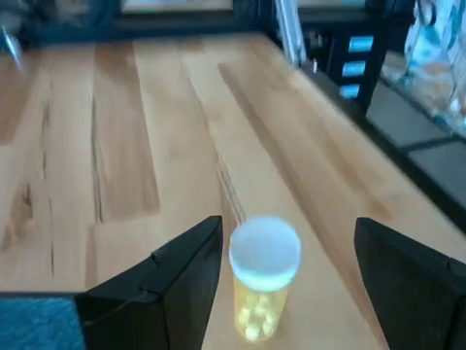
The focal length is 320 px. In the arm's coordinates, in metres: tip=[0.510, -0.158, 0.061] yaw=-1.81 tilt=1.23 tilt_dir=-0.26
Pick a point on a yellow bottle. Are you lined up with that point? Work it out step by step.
Yellow bottle: pixel (263, 277)
Going straight down, the gripper lands at: (292, 250)
Gap right in the picture ≈ -0.011 m
Gap up in the picture ≈ -0.010 m
Picture right, in the arm's axes = (cos(yaw), sin(yaw)) = (cos(-1.81), sin(-1.81)) = (-0.237, -0.972)
Picture up, in the arm's axes = (-sin(yaw), cos(yaw)) = (0.972, -0.237)
Move = gap right · picture right + gap up · picture up = -0.011 · (-0.237, -0.972) + (-0.010) · (0.972, -0.237) = (-0.007, 0.013) m
Goal = tip + move = (0.510, -0.158) + (-0.007, 0.013) = (0.503, -0.145) m
Distance to move = √((-0.007)² + 0.013²) = 0.015 m
Lined up (within 0.02 m)? 0.015 < 0.02, so yes
